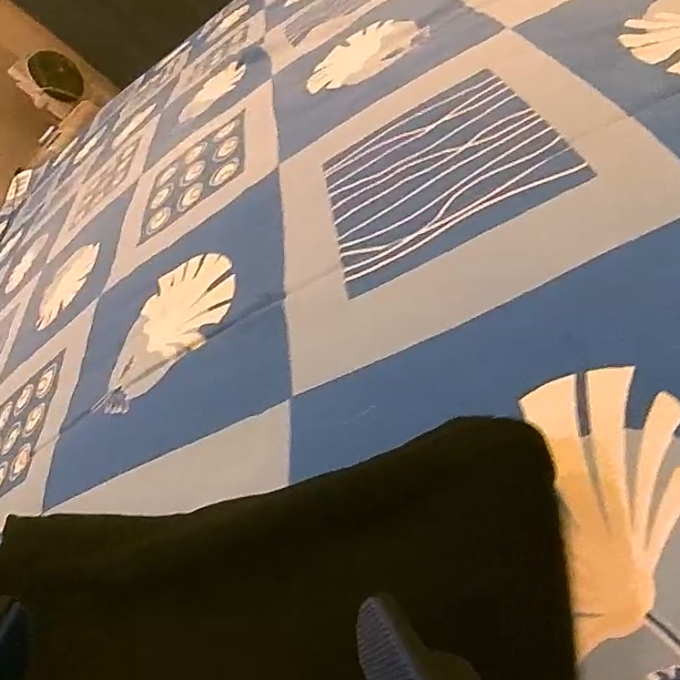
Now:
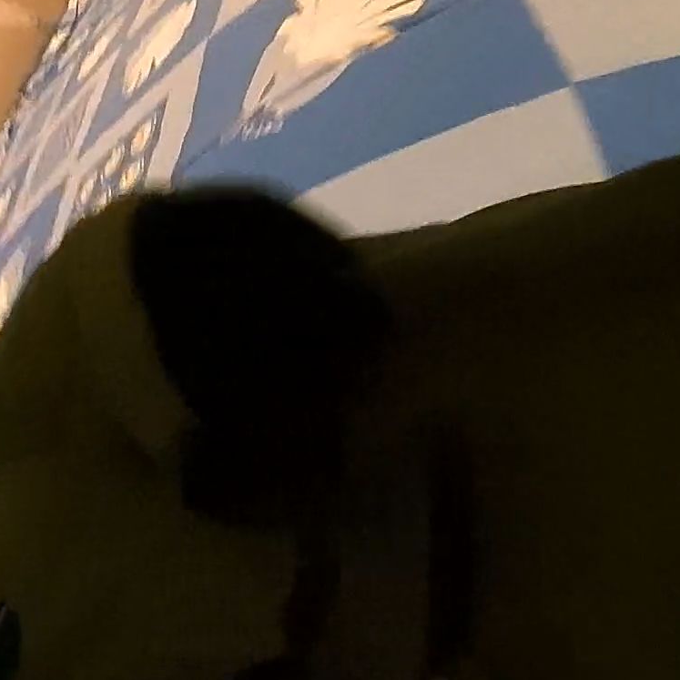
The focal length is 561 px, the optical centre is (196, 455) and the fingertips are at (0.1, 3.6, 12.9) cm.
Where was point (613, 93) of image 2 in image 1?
[306, 408]
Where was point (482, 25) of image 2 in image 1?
[256, 338]
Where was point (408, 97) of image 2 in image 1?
[198, 402]
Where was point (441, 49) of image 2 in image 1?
[227, 358]
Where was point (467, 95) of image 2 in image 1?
[230, 405]
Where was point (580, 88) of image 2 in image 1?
[293, 402]
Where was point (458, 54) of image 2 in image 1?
[234, 366]
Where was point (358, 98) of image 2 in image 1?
[171, 395]
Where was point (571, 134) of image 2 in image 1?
[277, 444]
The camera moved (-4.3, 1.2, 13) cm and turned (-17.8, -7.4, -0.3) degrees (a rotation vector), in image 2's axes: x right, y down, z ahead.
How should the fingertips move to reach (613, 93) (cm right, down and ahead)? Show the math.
Match in image 1: (306, 408)
Lens distortion: too large to triangulate
Estimated depth ≈ 11.2 cm
Right of the camera ≈ 13.3 cm
Down from the camera ≈ -11.6 cm
Offset = (right, down, depth) − fingertips = (13.3, -11.6, 11.2) − (0.1, 3.6, 12.9) = (13.2, -15.2, -1.7) cm
If I closed now, would that point be between the fingertips? no
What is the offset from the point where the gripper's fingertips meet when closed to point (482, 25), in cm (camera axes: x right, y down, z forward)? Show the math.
Match in image 1: (256, 338)
Lens distortion: too large to triangulate
Estimated depth ≈ 15.9 cm
Right of the camera ≈ 12.0 cm
Down from the camera ≈ -18.1 cm
Offset = (right, down, depth) − fingertips = (12.0, -18.1, 15.9) − (0.1, 3.6, 12.9) = (11.9, -21.7, 3.0) cm
If I closed now, would that point be between the fingertips? no
